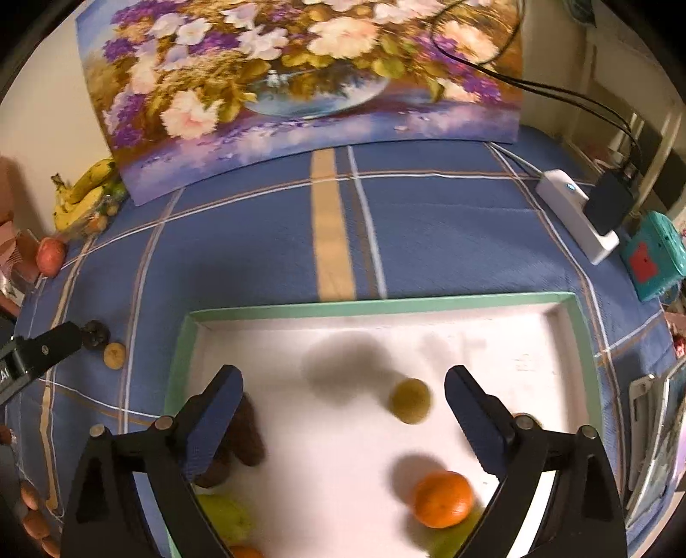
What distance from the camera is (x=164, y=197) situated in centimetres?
29.5

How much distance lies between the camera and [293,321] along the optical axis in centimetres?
17.1

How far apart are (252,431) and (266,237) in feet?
0.52

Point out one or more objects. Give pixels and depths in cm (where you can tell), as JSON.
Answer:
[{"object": "small greenish-yellow fruit", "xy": [410, 400], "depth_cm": 13.4}, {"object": "green fruit", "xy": [225, 515]}, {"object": "white tray", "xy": [385, 303], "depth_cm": 15.6}]

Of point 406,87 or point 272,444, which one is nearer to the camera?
point 272,444

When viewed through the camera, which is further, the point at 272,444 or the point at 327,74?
the point at 327,74

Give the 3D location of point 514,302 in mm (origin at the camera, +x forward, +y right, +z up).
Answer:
(152, 118, -5)

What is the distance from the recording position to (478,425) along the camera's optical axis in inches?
2.94

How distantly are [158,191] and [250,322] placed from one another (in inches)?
11.46

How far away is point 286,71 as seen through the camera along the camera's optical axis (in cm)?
20.8

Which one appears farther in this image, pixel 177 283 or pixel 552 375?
pixel 177 283

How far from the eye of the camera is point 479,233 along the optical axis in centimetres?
20.2

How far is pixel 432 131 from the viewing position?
0.27 m

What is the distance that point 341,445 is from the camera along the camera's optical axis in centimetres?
14.1

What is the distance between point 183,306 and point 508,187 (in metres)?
0.35

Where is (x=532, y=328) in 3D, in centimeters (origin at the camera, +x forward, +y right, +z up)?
(16.0, 14.4, -2.5)

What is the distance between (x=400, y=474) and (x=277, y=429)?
3.24 inches

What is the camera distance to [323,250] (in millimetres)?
205
